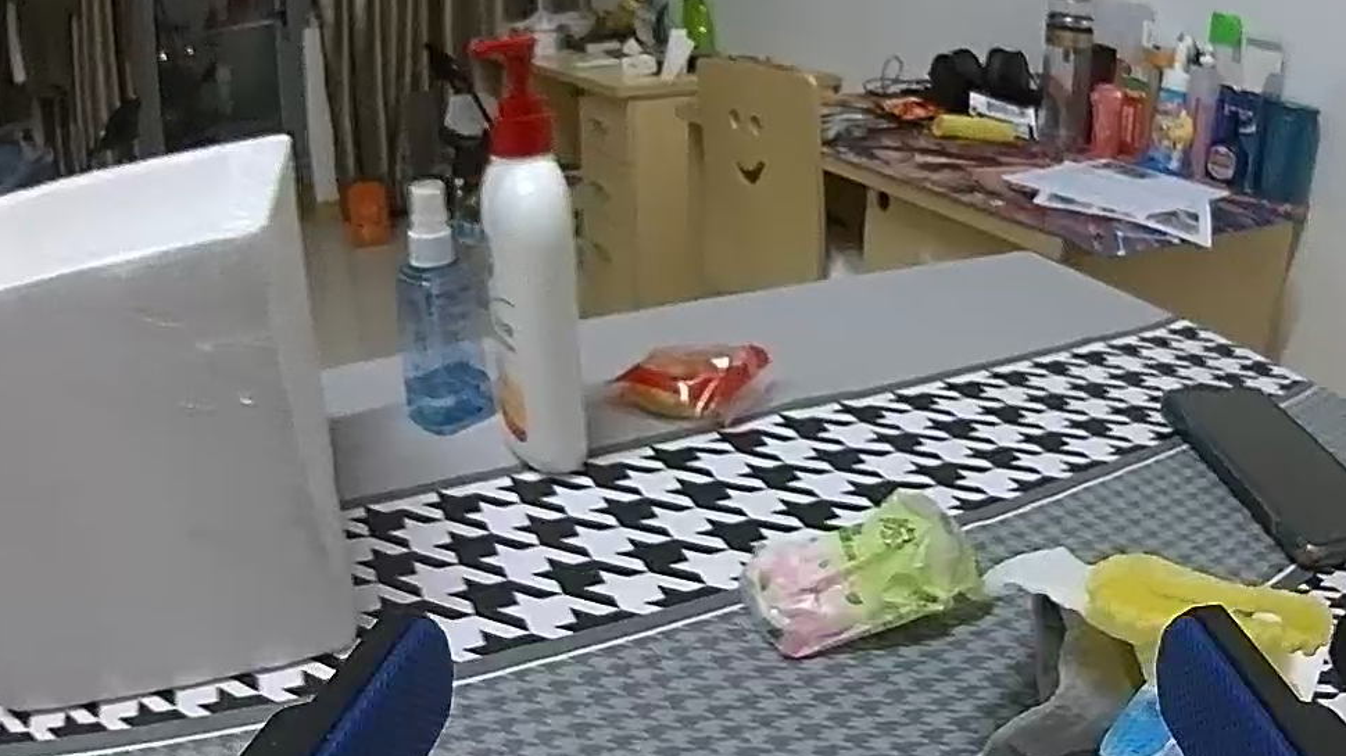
After the wrist spins the camera half a turn around its viewing axis, where would the blue spray bottle located at [443, 316] be relative to the grey sock located at [1053, 737]: right or left?
a. left b. right
b
Passing an item from the spot of the blue spray bottle located at [443, 316] to the spot of the red snack packet located at [688, 378], which image direction does it move: right or left?
a. left b. right
b
Once the image is turned upside down by a half-turn rotation, is the pink-green packet located at [865, 570] on the right or left of the white pump bottle located at [530, 285]?
a. left b. right
a
Starting at the white pump bottle located at [530, 285] in the picture, which horizontal direction leads toward the pink-green packet located at [865, 570], left or right?
a. left b. right
b
